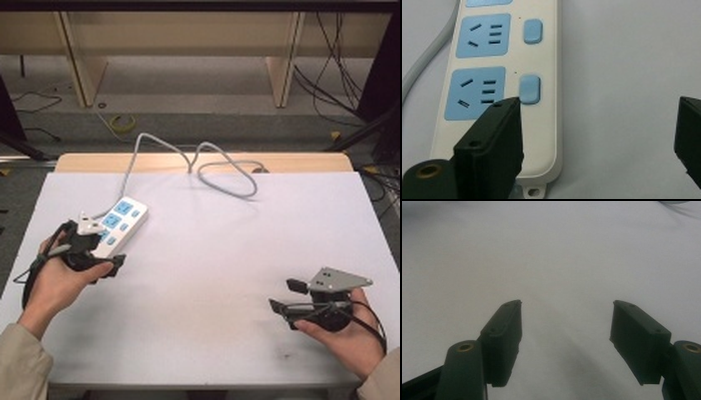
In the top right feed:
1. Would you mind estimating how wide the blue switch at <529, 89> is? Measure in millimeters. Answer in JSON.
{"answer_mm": 12}
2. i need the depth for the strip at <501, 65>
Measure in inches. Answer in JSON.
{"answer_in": 6.6}
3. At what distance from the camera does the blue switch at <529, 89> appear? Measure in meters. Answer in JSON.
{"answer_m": 0.158}
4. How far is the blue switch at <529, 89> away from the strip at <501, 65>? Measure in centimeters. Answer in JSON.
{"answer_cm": 2.6}
